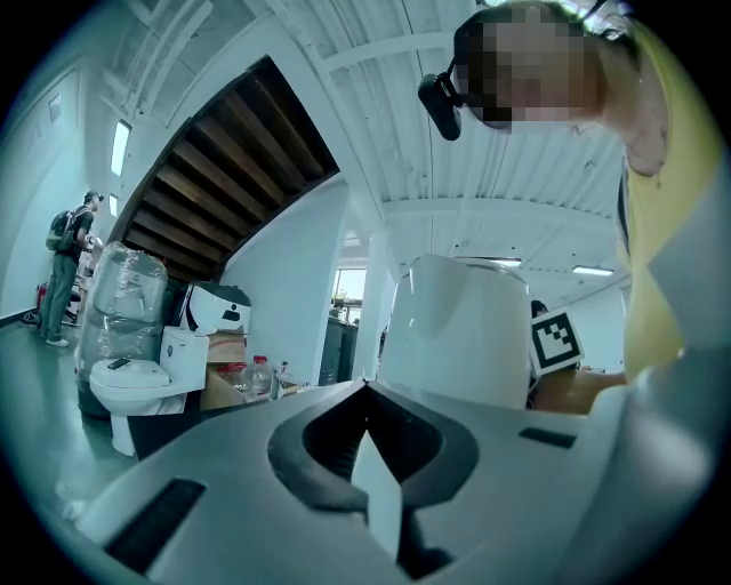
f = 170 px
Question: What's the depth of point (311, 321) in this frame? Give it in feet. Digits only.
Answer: 4.4

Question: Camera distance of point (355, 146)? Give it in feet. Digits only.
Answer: 4.1

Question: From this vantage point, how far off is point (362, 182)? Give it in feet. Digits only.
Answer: 5.3

